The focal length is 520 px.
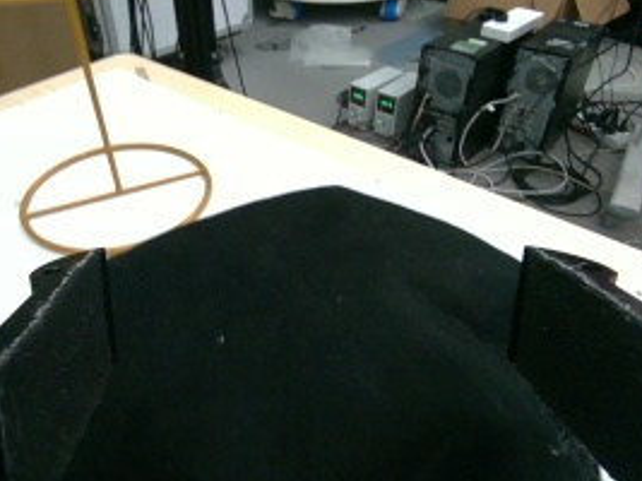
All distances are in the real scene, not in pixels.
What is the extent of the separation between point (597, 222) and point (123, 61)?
127.2cm

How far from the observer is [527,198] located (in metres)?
1.56

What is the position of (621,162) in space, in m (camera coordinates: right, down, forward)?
(0.907, -0.238, 1.714)

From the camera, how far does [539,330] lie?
0.10 metres

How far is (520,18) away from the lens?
1.61 metres

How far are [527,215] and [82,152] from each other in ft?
1.29

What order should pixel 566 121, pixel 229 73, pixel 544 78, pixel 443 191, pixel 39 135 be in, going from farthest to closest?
pixel 229 73 → pixel 566 121 → pixel 544 78 → pixel 39 135 → pixel 443 191

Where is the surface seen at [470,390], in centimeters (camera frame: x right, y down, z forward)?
(3.1, 3.2, 11.3)

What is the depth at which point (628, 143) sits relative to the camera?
166.6 cm

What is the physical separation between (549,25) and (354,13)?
141.0cm

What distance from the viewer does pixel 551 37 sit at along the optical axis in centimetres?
160.7

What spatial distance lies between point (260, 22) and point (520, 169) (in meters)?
1.72

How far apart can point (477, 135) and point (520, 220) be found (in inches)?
50.75

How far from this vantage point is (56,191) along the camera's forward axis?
0.43m

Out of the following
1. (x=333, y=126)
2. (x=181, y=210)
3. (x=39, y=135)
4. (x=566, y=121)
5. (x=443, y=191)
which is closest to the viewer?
(x=181, y=210)

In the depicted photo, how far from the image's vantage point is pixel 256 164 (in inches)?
18.26

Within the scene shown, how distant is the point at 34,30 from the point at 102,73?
53.61 inches

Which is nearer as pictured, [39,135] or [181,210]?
[181,210]

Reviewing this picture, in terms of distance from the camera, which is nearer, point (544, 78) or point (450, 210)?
point (450, 210)

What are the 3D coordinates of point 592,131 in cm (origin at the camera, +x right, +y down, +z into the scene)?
(87.4, -35.5, 182.0)

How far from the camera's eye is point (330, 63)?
7.672ft

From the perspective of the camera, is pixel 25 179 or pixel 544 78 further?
pixel 544 78

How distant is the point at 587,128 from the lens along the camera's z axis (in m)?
1.84
